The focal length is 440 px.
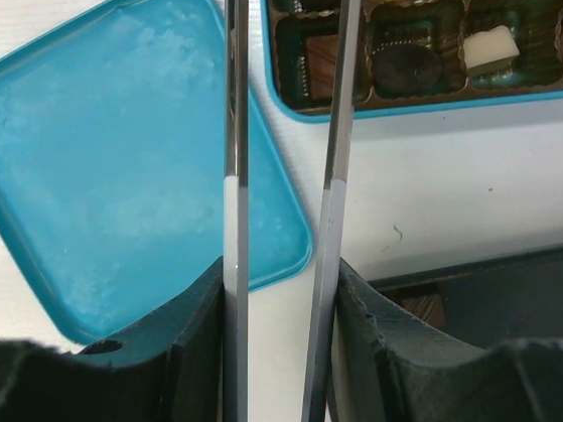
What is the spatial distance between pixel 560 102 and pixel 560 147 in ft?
0.082

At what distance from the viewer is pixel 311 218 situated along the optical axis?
26.6cm

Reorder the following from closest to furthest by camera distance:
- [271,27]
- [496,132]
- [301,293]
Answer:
[271,27] → [496,132] → [301,293]

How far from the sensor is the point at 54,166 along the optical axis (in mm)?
275

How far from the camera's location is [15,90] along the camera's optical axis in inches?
10.46

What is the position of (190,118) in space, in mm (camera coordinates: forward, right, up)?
(259, -54, 55)

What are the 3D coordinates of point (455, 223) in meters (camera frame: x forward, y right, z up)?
(0.260, 0.105, -0.007)

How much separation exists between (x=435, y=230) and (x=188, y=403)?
21.6 cm

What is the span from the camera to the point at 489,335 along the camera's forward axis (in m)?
0.274

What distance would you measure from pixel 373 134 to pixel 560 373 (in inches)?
9.01

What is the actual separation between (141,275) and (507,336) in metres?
0.239

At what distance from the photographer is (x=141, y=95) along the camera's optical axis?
0.849 ft

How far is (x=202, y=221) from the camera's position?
273 millimetres

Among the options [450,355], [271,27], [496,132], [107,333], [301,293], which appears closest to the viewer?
[450,355]

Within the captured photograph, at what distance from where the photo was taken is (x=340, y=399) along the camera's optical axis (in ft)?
0.377

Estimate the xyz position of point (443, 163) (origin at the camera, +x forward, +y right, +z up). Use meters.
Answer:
(0.252, 0.094, 0.027)

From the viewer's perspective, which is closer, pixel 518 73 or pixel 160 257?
pixel 518 73

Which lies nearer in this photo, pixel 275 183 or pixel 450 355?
pixel 450 355

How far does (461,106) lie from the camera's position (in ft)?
0.632

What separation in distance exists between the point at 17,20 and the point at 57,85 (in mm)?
42

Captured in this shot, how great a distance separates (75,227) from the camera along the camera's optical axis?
28.4cm

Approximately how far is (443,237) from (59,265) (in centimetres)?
24.9

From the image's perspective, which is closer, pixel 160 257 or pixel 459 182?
pixel 459 182
